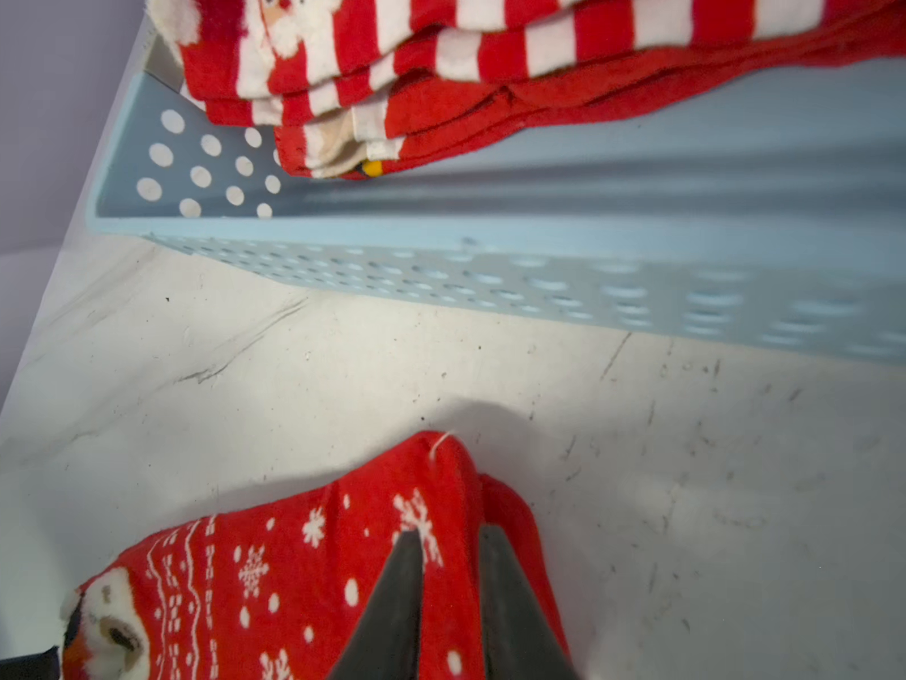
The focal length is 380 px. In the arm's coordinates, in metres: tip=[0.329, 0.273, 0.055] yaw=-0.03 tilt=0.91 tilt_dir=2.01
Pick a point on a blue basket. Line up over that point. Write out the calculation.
Blue basket: at (803, 161)
Spot straight below the gripper: (477, 540)
Gap right in the picture ≈ 0.094 m
Gap up in the picture ≈ 0.095 m
Picture right, in the arm's axes = (cos(yaw), sin(yaw)) = (cos(-0.03), sin(-0.03)) = (1.000, -0.030)
Picture up, in the arm's axes = (-sin(yaw), cos(yaw)) = (0.030, 1.000)
Move = gap right × picture right + gap up × picture up = 0.094 × (1.000, -0.030) + 0.095 × (0.030, 1.000) = (0.097, 0.092) m
Goal = tip + move = (0.329, 0.273) + (0.097, 0.092) = (0.426, 0.365) m
Length of the move = √(0.097² + 0.092²) = 0.134 m
Lined up before the move (within 0.02 m)? 0.134 ≥ 0.02, so no
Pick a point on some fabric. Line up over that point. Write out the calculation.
Fabric: at (236, 596)
Spot straight below the gripper: (477, 540)
Gap right in the picture ≈ -0.115 m
Gap up in the picture ≈ -0.030 m
Picture right, in the arm's axes = (cos(yaw), sin(yaw)) = (cos(-0.03), sin(-0.03)) = (1.000, -0.030)
Picture up, in the arm's axes = (-sin(yaw), cos(yaw)) = (0.030, 1.000)
Move = gap right × picture right + gap up × picture up = -0.115 × (1.000, -0.030) + (-0.030) × (0.030, 1.000) = (-0.116, -0.027) m
Goal = tip + move = (0.329, 0.273) + (-0.116, -0.027) = (0.213, 0.246) m
Length of the move = √((-0.116)² + (-0.027)²) = 0.119 m
Lined up before the move (within 0.02 m)? 0.119 ≥ 0.02, so no
